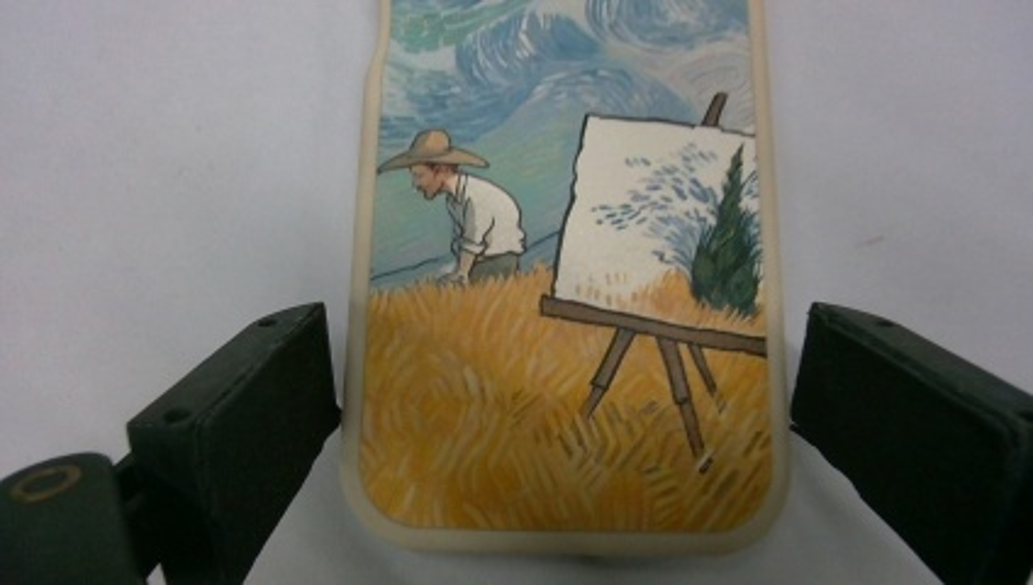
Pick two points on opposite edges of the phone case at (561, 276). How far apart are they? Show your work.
Physical size ≈ 7.8 cm
Opposite edges: (354, 276), (775, 276)
Apparent size = 775 − 354 = 421 px
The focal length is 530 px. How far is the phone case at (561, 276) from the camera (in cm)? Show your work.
Distance from the camera = focal length × physical size / apparent size = 530 × 7.8 / 421 = 9.8 cm
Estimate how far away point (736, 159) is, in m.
0.101
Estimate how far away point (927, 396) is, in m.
0.065
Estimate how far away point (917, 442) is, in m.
0.067
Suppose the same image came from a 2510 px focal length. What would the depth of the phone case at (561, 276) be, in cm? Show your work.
Distance from the camera = focal length × physical size / apparent size = 2510 × 7.8 / 421 = 46.5 cm
